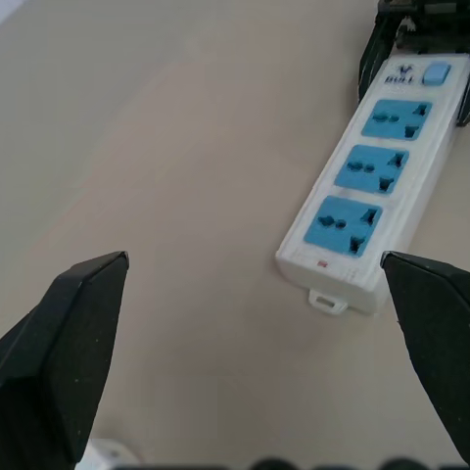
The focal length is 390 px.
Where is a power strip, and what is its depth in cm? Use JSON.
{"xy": [361, 211], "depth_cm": 20.8}
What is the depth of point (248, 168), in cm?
28.9
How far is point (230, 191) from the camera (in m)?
0.284
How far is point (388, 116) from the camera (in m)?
0.235
